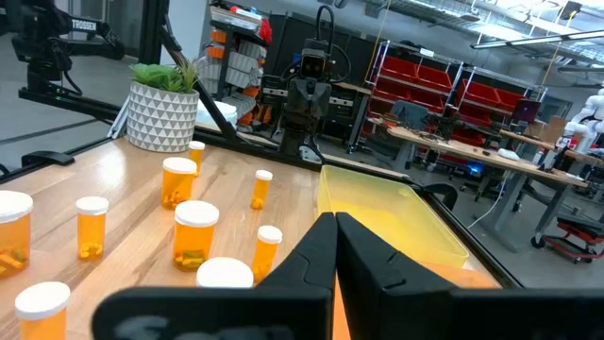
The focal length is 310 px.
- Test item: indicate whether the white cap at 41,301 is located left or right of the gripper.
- Left.
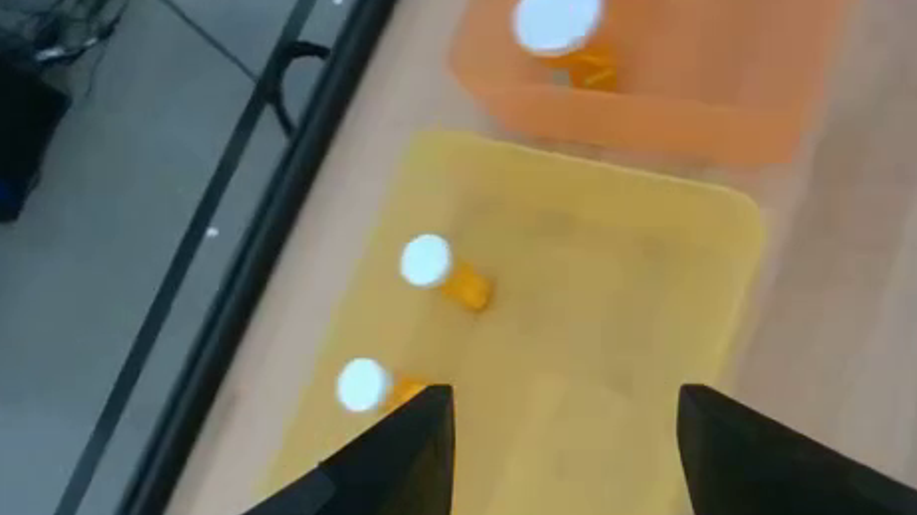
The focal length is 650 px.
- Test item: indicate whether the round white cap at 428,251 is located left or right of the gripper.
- Left.
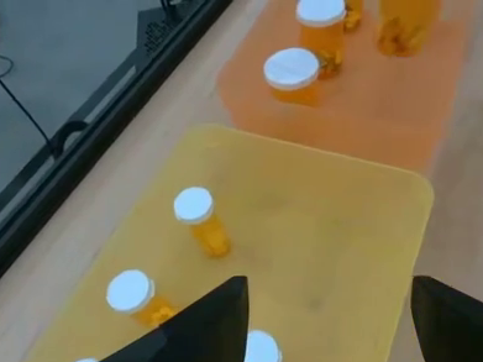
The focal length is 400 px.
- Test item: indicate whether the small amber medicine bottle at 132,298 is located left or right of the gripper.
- Left.
